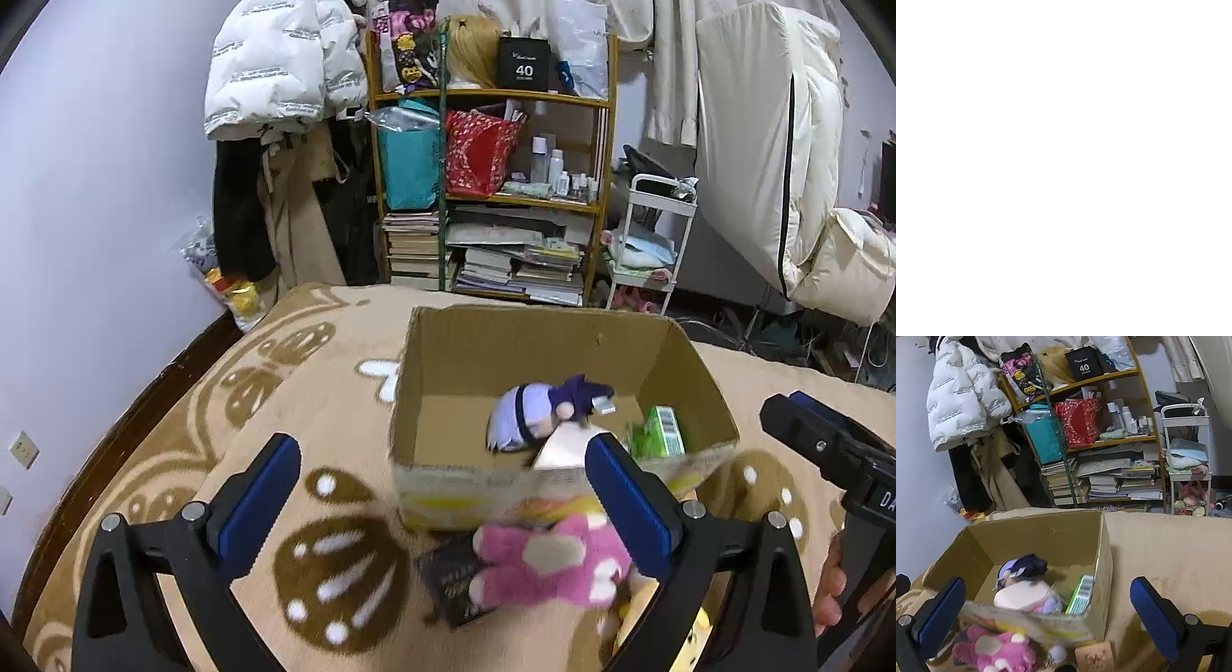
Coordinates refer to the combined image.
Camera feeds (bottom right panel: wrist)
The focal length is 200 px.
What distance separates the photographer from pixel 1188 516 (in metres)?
0.343

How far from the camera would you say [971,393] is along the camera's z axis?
2.526 ft

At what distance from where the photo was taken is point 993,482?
1173mm

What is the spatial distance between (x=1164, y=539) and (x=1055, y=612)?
0.742 feet

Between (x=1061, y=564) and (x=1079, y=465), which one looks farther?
(x=1079, y=465)

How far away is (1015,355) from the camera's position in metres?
0.780

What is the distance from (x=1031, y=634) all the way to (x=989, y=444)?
1097 mm

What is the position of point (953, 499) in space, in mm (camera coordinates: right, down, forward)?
(-714, -40, 1137)

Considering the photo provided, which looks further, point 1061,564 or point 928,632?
point 1061,564

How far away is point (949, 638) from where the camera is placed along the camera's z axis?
244 mm

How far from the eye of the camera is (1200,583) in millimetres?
213

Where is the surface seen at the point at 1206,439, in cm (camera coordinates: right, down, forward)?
(77.2, -36.3, 80.9)

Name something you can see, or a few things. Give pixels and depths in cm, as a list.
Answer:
- tan blanket [1192,565]: 24.5 cm

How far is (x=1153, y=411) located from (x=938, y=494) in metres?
1.342

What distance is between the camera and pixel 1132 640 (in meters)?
0.186

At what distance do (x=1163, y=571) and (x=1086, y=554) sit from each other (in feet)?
0.408

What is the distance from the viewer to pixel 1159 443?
0.808m

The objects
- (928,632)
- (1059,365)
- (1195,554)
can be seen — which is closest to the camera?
(928,632)
